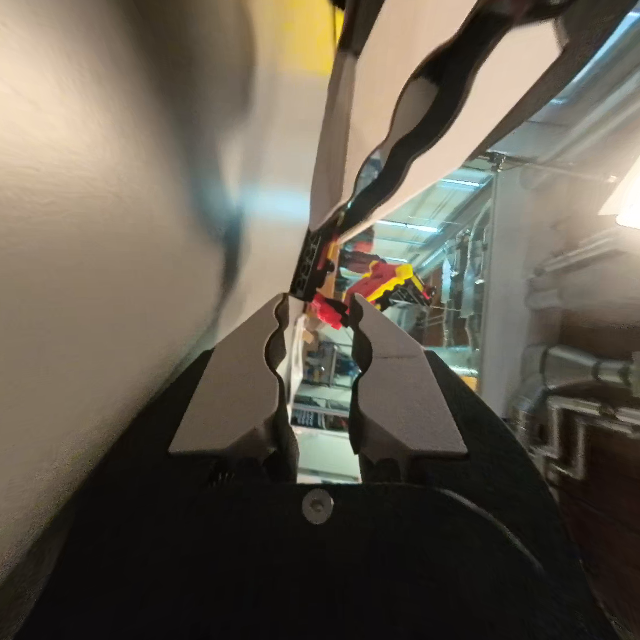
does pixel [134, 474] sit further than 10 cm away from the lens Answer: no
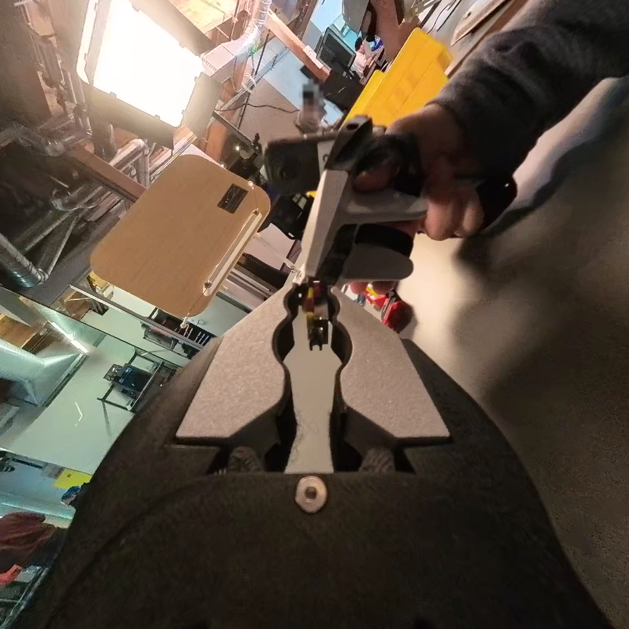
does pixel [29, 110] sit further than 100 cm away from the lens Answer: yes
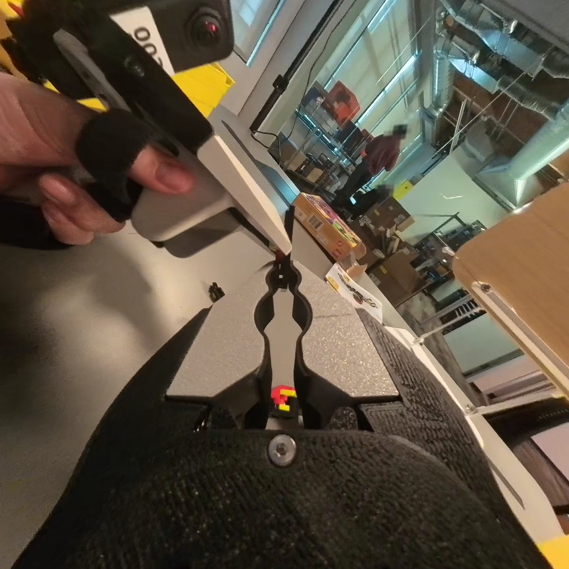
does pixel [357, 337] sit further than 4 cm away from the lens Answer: yes
